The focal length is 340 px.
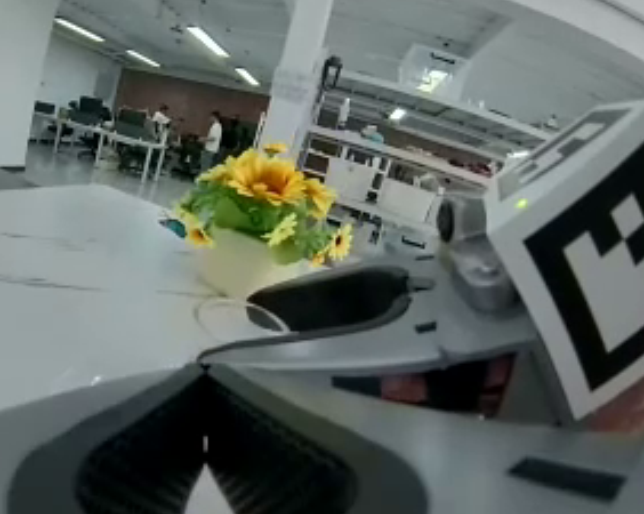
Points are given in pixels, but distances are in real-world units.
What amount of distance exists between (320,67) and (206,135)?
244.3 centimetres

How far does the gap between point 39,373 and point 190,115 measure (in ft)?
14.944

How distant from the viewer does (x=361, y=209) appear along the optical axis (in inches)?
96.73

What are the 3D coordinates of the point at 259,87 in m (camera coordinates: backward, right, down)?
(-3.938, -0.689, -2.091)

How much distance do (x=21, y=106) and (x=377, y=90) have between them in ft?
13.051

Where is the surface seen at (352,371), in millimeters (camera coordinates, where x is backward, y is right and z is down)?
(-121, 11, 38)

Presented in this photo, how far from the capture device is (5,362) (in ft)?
0.520

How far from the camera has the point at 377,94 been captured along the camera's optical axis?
2586mm

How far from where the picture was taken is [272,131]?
7.144ft

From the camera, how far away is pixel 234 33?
358.7 cm

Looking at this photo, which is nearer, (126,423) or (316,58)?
(126,423)

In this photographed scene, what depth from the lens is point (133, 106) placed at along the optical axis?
395.0 cm

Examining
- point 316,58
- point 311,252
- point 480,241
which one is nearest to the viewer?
point 480,241

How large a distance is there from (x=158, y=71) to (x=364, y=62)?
269.7cm

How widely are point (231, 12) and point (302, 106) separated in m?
2.273

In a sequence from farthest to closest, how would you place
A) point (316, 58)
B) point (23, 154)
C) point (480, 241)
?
1. point (23, 154)
2. point (316, 58)
3. point (480, 241)

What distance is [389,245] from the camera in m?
2.663

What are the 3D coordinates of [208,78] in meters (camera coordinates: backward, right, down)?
(-3.874, -1.343, -2.282)

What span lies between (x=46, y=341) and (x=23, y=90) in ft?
14.930

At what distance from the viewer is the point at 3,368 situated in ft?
0.504

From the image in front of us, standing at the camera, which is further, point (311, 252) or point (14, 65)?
point (14, 65)

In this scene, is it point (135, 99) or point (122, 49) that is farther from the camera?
point (135, 99)

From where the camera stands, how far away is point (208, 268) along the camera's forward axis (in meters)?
0.401
